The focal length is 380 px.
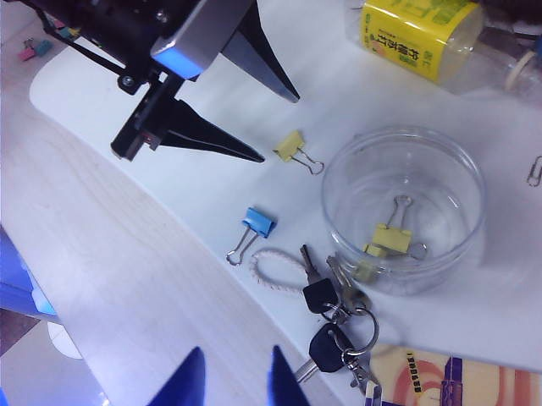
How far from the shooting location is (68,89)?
18.19 inches

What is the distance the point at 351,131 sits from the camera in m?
0.346

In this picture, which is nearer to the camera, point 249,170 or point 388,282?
point 388,282

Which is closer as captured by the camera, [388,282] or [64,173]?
[388,282]

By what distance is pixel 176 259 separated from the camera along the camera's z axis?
0.395 metres

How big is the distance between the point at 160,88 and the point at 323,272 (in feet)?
0.568

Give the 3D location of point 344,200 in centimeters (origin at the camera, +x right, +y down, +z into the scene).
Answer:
(5.6, -0.1, 31.7)

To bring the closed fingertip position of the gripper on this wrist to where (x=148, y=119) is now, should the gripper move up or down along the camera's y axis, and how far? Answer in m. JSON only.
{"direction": "up", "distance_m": 0.089}

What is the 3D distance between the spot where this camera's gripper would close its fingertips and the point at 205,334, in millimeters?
276

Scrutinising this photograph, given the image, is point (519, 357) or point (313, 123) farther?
point (313, 123)

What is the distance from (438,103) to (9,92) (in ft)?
1.940

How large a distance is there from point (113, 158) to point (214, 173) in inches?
4.61

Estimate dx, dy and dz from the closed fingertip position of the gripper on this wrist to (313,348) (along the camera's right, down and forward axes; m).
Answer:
(0.035, 0.064, 0.169)

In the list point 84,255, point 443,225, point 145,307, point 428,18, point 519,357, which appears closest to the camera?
point 519,357

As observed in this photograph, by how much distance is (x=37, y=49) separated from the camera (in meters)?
0.592

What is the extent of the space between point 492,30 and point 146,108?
27.2cm

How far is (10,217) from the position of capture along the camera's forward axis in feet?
1.520

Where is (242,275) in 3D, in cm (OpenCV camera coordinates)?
(-2.7, 5.9, 30.7)

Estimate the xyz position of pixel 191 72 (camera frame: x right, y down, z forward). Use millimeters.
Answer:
(-44, -68, 203)

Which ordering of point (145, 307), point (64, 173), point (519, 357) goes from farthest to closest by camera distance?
point (64, 173) > point (145, 307) > point (519, 357)

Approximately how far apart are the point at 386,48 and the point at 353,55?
44 millimetres

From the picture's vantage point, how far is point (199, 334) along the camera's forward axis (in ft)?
1.161

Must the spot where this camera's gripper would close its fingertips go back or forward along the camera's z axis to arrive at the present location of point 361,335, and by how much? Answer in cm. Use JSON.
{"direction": "forward", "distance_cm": 16.8}

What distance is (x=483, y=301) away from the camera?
0.851ft

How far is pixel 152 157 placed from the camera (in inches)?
15.17

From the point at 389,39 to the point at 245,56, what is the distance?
13.7cm

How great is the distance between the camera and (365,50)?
0.386 meters
